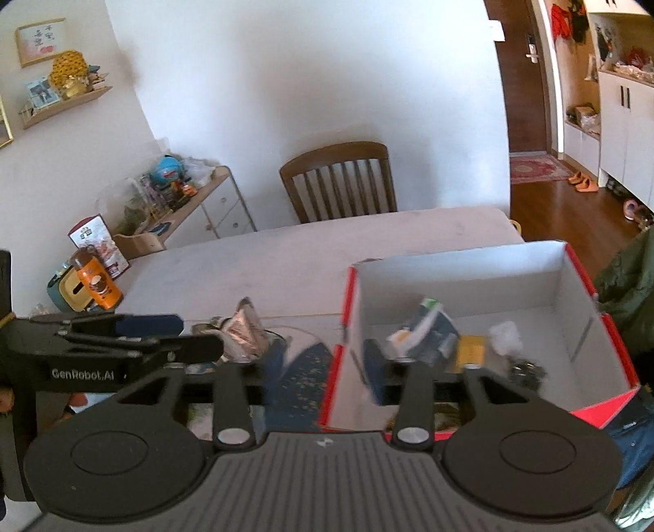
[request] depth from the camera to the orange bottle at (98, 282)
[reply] 26.2 inches, roughly.
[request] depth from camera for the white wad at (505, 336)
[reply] Its depth is about 12.3 inches.
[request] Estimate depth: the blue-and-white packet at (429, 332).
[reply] About 13.2 inches from the camera.
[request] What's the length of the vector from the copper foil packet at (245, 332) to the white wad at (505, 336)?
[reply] About 13.4 inches apart.
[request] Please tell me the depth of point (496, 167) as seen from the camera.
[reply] Estimated at 45.1 inches.
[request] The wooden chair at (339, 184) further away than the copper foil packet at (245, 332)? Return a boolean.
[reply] true
